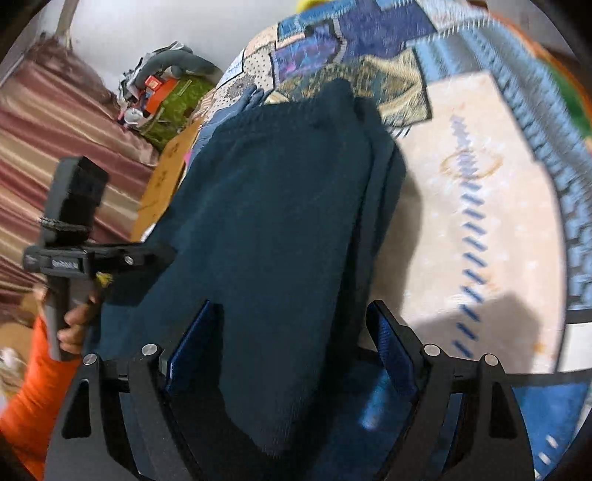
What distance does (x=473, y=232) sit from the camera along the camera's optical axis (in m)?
0.091

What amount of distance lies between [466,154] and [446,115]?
0.203ft

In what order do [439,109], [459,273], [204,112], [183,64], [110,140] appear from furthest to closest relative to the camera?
[110,140]
[183,64]
[204,112]
[439,109]
[459,273]

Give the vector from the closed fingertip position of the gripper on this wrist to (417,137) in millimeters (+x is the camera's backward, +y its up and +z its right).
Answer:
(-28, 128, 105)

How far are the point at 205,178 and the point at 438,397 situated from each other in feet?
0.686

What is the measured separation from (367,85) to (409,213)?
0.202 m

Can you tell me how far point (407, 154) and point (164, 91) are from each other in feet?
5.262

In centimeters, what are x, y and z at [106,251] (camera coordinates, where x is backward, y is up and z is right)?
(-11.7, -0.4, -12.6)

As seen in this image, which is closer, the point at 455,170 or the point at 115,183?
the point at 455,170

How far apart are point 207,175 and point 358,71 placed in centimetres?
24.3

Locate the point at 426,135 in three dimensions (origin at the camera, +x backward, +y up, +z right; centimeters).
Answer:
(-15.2, 9.3, 11.3)

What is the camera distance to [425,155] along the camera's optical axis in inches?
5.56

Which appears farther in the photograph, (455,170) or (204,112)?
(204,112)

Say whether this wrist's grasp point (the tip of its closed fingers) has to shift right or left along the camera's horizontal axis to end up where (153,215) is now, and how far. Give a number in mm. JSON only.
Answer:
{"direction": "left", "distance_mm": 431}

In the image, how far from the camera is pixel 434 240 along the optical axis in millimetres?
104

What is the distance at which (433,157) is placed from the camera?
0.136m

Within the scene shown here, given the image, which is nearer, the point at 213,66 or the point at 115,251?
the point at 115,251

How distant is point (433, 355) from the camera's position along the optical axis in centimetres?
6.5

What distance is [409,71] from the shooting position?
197 millimetres

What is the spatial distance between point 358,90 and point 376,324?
0.256 m

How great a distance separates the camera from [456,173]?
11.4 centimetres

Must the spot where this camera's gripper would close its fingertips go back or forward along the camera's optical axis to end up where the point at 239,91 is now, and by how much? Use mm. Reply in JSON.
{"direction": "forward", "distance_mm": 350}

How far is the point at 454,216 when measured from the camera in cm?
10.2

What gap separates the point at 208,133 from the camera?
38.6cm

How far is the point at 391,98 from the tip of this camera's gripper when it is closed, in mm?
238

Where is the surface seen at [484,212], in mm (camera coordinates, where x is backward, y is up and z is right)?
(-89, 17, 103)

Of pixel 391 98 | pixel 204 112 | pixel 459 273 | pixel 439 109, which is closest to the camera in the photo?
pixel 459 273
